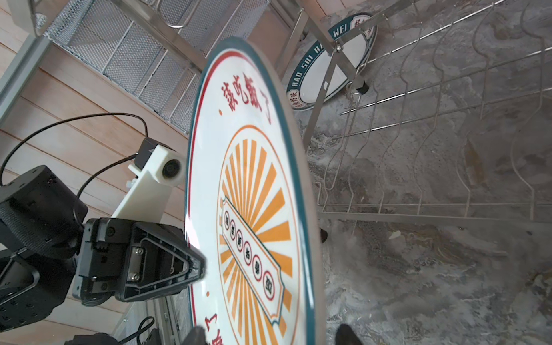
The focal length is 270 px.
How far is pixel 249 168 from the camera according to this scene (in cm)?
14.3

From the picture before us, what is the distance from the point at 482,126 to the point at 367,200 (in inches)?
5.17

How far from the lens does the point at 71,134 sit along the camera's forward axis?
0.583 meters

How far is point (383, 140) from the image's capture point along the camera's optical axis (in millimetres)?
357

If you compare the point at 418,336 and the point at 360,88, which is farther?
the point at 360,88

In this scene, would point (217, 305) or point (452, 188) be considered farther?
point (452, 188)

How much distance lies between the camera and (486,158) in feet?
0.831

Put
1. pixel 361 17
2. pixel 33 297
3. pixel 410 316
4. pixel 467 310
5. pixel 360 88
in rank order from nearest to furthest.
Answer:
pixel 467 310 < pixel 410 316 < pixel 33 297 < pixel 360 88 < pixel 361 17

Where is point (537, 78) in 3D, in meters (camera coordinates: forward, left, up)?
(0.257, -0.242, 0.081)

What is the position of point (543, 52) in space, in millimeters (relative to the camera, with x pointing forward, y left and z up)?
(263, -252, 105)

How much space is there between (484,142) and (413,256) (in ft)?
0.400

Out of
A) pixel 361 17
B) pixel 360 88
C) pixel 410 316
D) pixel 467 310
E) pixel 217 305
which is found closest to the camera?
pixel 217 305

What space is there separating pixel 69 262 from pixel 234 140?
0.242 m

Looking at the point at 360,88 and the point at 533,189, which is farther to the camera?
the point at 360,88

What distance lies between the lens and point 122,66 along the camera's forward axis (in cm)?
55.2

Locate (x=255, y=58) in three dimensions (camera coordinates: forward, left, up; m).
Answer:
(0.106, 0.008, 0.041)

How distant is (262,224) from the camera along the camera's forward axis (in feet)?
0.411

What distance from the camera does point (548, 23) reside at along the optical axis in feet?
0.902

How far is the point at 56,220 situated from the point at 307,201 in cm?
27.5

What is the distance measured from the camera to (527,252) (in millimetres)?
199

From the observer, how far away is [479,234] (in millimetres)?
227

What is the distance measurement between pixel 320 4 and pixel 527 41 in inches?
19.54

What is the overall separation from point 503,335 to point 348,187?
204 millimetres
